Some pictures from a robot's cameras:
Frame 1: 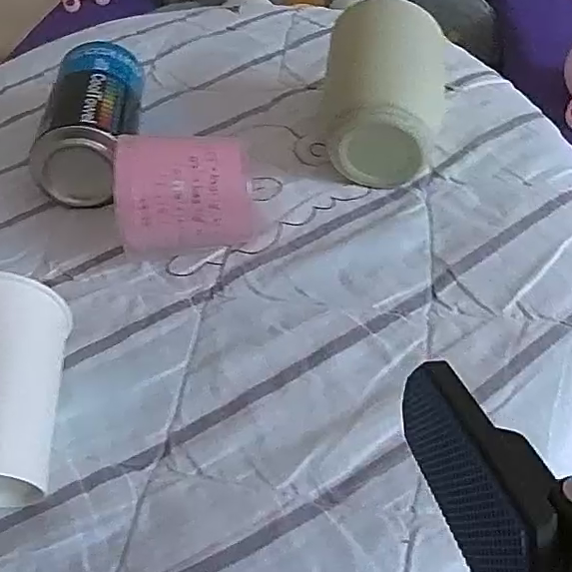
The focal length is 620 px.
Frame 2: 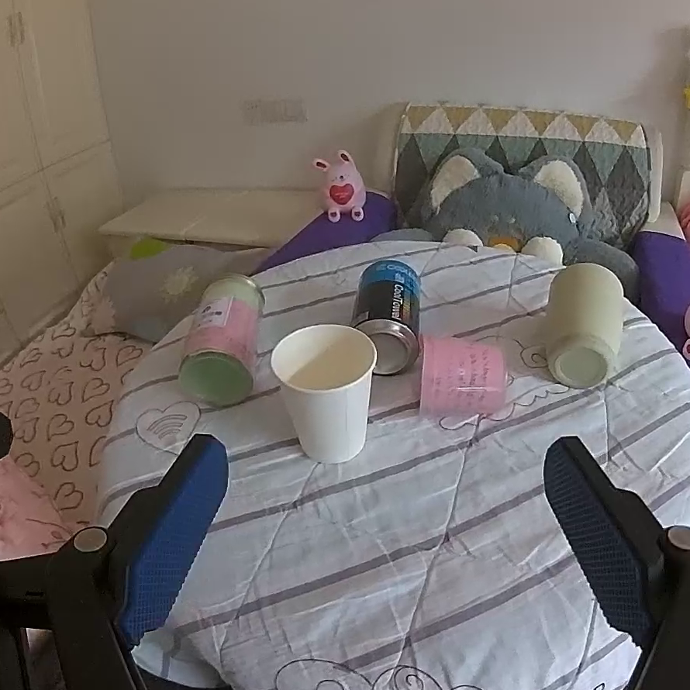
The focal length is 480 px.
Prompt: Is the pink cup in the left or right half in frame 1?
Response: Left.

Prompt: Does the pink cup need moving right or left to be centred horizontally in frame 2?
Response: Left.

